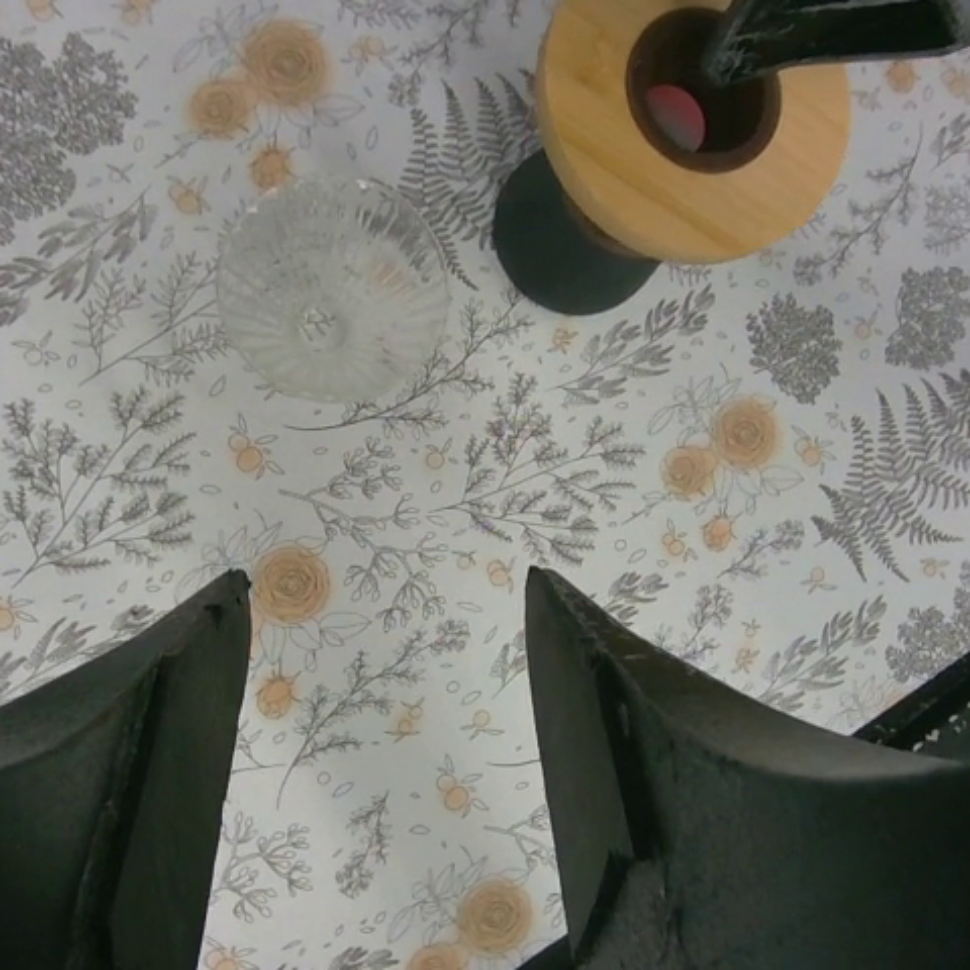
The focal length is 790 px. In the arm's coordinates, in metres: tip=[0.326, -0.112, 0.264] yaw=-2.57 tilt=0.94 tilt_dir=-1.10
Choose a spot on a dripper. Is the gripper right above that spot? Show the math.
Dripper: pixel (748, 170)
Spot straight below the gripper: (326, 562)
Gap right in the picture ≈ 0.146 m
Gap up in the picture ≈ 0.142 m
Picture right, in the arm's axes = (cos(yaw), sin(yaw)) = (cos(-2.57), sin(-2.57)) = (-0.841, -0.541)
Picture up, in the arm's axes = (-sin(yaw), cos(yaw)) = (0.541, -0.841)
Move = gap right × picture right + gap up × picture up = 0.146 × (-0.841, -0.541) + 0.142 × (0.541, -0.841) = (-0.046, -0.198) m
New position = tip + move = (0.326, -0.112) + (-0.046, -0.198) = (0.280, -0.310) m
Distance to move = √((-0.046)² + (-0.198)²) = 0.203 m
Lined up (within 0.02 m)? 0.203 ≥ 0.02, so no
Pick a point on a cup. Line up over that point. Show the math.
Cup: pixel (556, 243)
Spot straight below the gripper: (326, 562)
Gap right in the picture ≈ 0.105 m
Gap up in the picture ≈ 0.149 m
Picture right, in the arm's axes = (cos(yaw), sin(yaw)) = (cos(-2.57), sin(-2.57)) = (-0.841, -0.541)
Picture up, in the arm's axes = (-sin(yaw), cos(yaw)) = (0.541, -0.841)
Move = gap right × picture right + gap up × picture up = 0.105 × (-0.841, -0.541) + 0.149 × (0.541, -0.841) = (-0.008, -0.182) m
New position = tip + move = (0.326, -0.112) + (-0.008, -0.182) = (0.318, -0.294) m
Distance to move = √((-0.008)² + (-0.182)²) = 0.182 m
Lined up already (within 0.02 m)? 0.182 ≥ 0.02, so no
